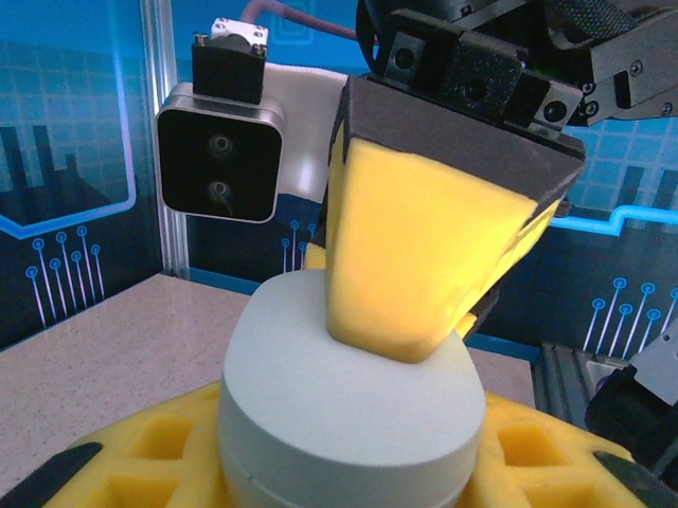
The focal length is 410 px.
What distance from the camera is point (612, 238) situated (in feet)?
1.945

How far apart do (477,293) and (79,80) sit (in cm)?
75.4

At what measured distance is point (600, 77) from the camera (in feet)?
0.554

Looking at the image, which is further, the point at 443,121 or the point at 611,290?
the point at 611,290

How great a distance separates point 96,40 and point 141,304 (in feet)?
1.420

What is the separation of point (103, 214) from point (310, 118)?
69.2cm

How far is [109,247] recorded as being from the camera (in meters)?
0.740

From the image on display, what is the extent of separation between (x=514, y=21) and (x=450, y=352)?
173 mm

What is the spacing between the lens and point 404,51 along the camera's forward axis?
0.117 metres

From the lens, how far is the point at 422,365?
6.5 centimetres

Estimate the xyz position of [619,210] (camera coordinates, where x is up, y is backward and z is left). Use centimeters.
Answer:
(6.2, -58.0, -39.9)

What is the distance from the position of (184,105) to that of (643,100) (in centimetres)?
18.4

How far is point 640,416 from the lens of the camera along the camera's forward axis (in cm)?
32.5

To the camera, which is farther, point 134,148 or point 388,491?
point 134,148

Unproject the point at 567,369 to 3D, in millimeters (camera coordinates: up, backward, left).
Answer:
(-172, -603, -337)

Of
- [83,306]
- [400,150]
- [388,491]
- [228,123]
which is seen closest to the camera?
[388,491]

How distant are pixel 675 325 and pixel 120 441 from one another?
1.344 feet

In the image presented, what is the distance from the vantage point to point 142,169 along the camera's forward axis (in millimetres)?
775

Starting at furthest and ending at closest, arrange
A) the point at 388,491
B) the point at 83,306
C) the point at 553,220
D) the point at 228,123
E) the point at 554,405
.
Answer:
the point at 83,306
the point at 553,220
the point at 554,405
the point at 228,123
the point at 388,491

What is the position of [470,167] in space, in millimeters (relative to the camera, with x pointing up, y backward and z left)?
(15, -70, -22)

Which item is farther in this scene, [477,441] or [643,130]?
[643,130]

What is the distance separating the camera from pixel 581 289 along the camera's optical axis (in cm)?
62.8

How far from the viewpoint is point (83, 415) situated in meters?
0.468
